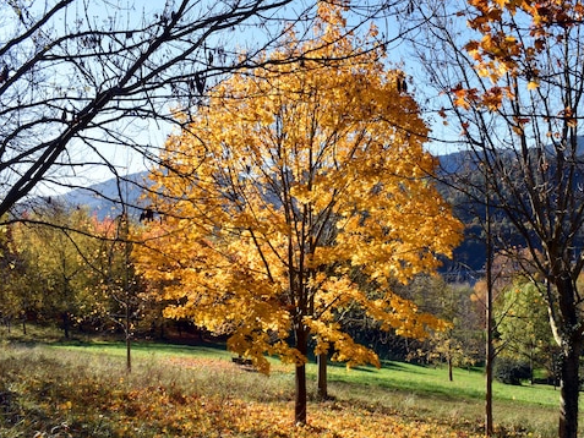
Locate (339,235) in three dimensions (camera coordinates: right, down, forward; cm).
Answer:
(82, 28, 889)

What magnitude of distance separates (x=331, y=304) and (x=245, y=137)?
120 inches

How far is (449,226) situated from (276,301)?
2981 mm

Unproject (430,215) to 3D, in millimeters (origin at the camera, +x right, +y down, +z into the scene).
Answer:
(2210, -49, 8285)

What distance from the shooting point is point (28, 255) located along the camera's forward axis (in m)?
31.5

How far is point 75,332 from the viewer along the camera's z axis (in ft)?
135

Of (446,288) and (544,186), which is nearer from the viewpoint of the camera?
(544,186)

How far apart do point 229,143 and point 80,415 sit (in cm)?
451

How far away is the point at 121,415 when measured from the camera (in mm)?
6797

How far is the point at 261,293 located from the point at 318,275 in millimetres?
1126

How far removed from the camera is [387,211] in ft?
28.1

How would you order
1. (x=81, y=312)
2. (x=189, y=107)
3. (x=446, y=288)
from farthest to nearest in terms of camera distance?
(x=446, y=288) → (x=81, y=312) → (x=189, y=107)

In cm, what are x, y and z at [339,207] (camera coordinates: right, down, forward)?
(79, -19, 864)

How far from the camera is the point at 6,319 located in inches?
1381

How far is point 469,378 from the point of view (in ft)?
122

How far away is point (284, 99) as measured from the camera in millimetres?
8468

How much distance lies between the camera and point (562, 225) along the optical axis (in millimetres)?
7087

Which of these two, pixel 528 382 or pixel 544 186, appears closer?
pixel 544 186

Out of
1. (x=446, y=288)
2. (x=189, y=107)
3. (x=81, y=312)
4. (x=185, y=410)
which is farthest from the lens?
(x=446, y=288)

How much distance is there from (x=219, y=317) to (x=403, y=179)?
353 cm

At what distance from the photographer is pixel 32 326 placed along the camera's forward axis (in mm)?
42192

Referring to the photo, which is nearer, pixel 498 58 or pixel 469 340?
pixel 498 58

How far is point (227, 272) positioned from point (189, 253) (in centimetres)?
67
